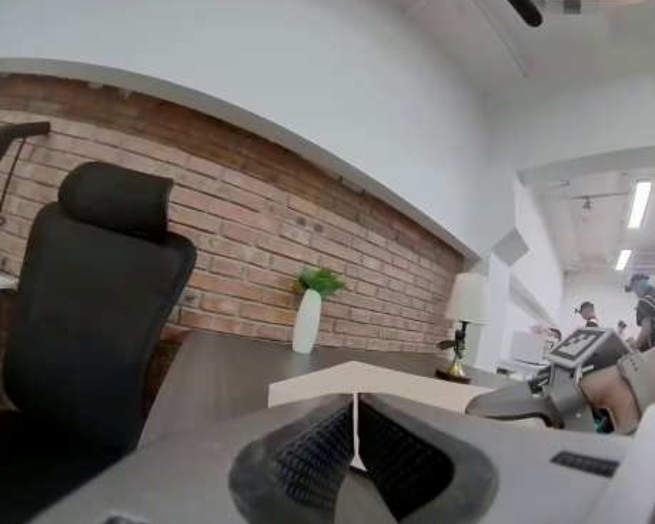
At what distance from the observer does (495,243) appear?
1.154 meters

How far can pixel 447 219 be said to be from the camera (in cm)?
104.9

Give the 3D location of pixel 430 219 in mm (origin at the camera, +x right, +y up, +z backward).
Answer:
(502, 221, -986)

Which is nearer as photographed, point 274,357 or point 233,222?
point 274,357

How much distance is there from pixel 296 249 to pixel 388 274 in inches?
18.57

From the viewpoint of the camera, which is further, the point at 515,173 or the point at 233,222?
the point at 515,173

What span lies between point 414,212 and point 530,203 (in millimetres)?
2394

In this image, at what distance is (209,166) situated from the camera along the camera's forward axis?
26.68 inches

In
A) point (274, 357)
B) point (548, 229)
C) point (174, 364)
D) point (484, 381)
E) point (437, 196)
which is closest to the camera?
point (174, 364)

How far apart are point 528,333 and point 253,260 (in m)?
2.108

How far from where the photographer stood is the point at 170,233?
0.534 meters

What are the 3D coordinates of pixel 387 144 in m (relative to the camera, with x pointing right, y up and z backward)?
(0.252, 0.523, -0.875)

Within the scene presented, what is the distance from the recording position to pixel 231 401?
27.9 centimetres

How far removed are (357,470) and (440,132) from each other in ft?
4.960

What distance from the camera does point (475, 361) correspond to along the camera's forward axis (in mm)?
1039

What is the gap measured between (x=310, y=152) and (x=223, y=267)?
50.6cm

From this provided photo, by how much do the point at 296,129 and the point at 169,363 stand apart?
34.03 inches

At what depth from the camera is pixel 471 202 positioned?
120.4cm

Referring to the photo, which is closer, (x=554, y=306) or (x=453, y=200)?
(x=453, y=200)

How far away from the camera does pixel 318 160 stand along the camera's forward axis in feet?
2.616

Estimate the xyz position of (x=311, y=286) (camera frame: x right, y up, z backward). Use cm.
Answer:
(-5.2, -7.9, -69.8)

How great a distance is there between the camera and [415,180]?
943 millimetres

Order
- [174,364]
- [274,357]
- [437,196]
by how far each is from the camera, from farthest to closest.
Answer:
[437,196], [274,357], [174,364]
